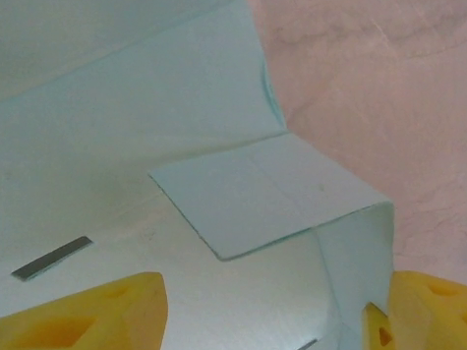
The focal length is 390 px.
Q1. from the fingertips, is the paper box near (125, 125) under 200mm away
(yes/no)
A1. yes

